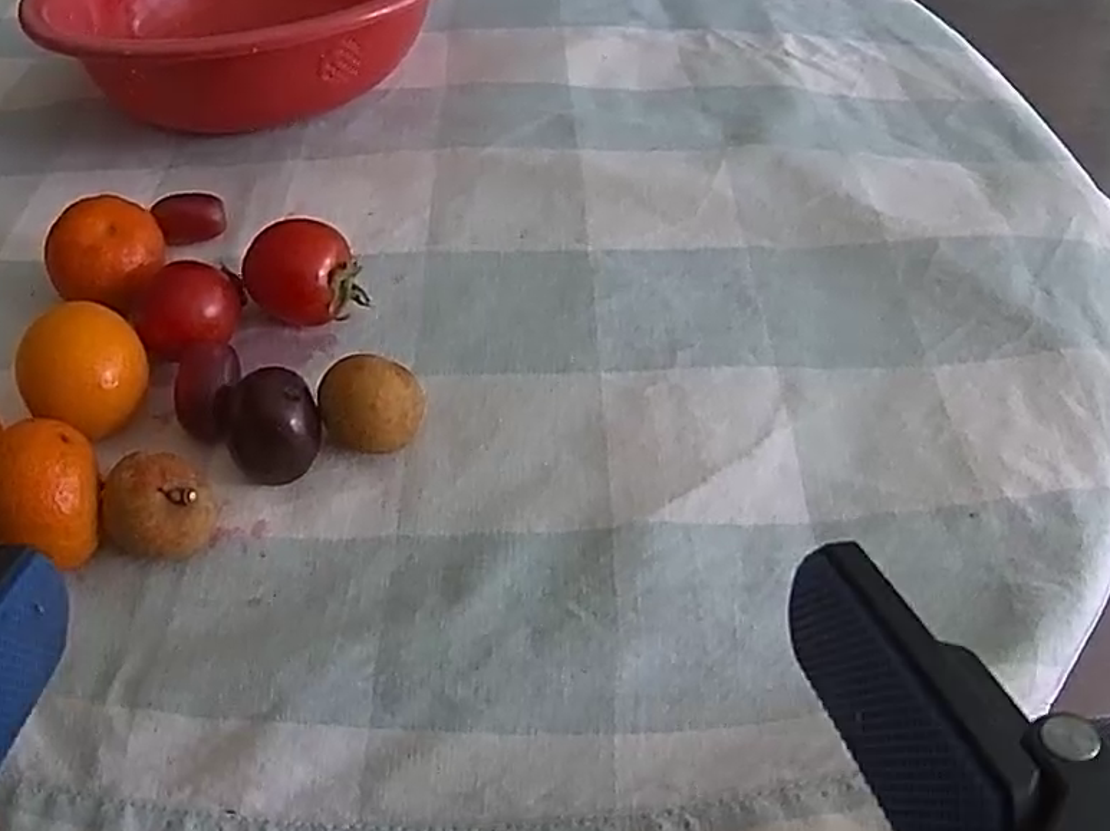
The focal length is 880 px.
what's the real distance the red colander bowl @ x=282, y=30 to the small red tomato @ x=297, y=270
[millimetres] 88
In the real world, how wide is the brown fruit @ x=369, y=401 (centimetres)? 2.7
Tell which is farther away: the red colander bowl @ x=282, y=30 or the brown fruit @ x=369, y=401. red colander bowl
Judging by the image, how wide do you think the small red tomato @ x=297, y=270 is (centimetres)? 3.3
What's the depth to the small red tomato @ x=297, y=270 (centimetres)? 25.6
